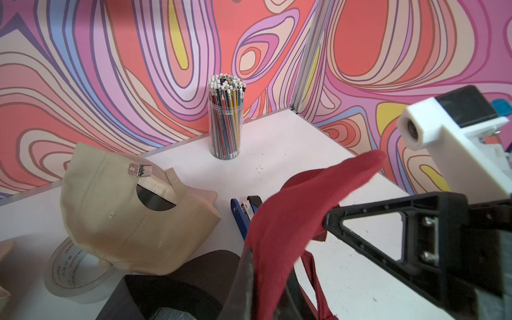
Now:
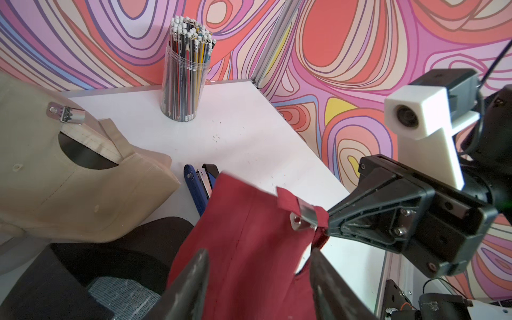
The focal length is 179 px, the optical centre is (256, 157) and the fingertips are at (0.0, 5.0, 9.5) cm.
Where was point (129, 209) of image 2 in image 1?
[182, 243]
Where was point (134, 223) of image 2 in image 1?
[186, 256]
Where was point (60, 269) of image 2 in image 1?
[128, 297]
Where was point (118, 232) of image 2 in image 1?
[174, 266]
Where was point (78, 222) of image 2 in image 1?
[147, 256]
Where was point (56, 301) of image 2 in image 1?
out of view
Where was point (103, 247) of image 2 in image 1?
[162, 279]
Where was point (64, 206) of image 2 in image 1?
[139, 243]
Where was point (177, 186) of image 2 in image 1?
[218, 218]
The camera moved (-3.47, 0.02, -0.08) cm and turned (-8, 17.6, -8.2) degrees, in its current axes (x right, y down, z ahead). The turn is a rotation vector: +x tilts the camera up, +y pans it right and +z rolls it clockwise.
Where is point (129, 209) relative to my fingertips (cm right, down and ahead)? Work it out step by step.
Match in image 1: (182, 243)
Lens distortion: small
Corrected for the turn = (182, 243) rotated by (8, -17.6, 8.2) degrees = (100, 211)
Parallax in x = 100 - 129 = -29 px
Pixels from centre = 100 - 256 = -156 px
Depth = (focal length * move right - pixels from centre * move ahead) / parallax = (179 * (-3.47) - (-156) * (-0.08)) / (-29) = (-621.13 - 12.48) / (-29) = -633.61 / (-29) = 21.8 cm
Right of the camera ≈ -15.5 cm
Down from the camera ≈ 6.0 cm
From the fingertips = (right, down, depth) - fingertips = (-15.5, 6.0, 21.8) - (0.0, 5.0, 9.5) = (-15.5, 1.0, 12.3) cm
Is that point where the fingertips would close? no
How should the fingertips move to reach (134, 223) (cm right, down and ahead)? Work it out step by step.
Match in image 1: (186, 256)
Lens distortion: small
Corrected for the turn = (186, 256) rotated by (8, -17.6, 8.2) degrees = (105, 225)
Parallax in x = 105 - 134 = -29 px
Pixels from centre = 105 - 256 = -151 px
Depth = (focal length * move right - pixels from centre * move ahead) / parallax = (179 * (-3.47) - (-151) * (-0.08)) / (-29) = (-621.13 - 12.08) / (-29) = -633.21 / (-29) = 21.8 cm
Right of the camera ≈ -14.9 cm
Down from the camera ≈ 7.5 cm
From the fingertips = (right, down, depth) - fingertips = (-14.9, 7.5, 21.8) - (0.0, 5.0, 9.5) = (-14.9, 2.5, 12.3) cm
Is that point where the fingertips would close? no
